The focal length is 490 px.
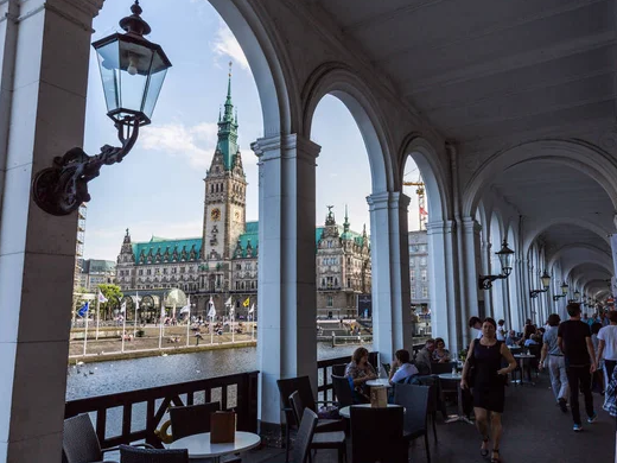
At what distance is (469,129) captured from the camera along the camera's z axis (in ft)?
35.6

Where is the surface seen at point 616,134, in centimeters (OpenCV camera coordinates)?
(639, -201, 1002)

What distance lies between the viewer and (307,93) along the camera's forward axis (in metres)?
6.31

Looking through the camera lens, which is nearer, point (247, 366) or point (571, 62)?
point (571, 62)

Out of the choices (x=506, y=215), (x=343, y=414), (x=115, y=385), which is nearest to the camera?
(x=343, y=414)

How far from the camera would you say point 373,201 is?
28.7 feet

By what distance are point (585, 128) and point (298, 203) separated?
7655 millimetres

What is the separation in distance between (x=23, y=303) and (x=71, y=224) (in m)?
0.54

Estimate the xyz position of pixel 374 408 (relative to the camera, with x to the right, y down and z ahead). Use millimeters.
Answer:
(487, 1307, 3632)

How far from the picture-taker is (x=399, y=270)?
8.63 meters

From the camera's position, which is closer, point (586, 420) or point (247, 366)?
point (586, 420)

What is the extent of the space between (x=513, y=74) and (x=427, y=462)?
655 centimetres

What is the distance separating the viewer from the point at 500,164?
11.2 m

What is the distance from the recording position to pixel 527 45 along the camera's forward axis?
7385mm

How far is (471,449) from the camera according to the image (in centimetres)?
513

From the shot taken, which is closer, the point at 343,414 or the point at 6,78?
the point at 6,78

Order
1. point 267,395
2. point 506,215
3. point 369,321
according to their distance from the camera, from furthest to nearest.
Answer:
point 369,321 → point 506,215 → point 267,395

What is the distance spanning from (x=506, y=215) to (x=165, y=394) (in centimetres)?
1536

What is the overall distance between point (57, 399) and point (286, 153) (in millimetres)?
3724

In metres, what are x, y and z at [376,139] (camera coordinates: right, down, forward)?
(1.16, -1.55, 8.30)

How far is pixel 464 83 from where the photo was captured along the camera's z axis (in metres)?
8.68

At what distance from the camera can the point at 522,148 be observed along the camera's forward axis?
11.1 m

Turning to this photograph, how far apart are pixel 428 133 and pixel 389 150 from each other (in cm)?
231
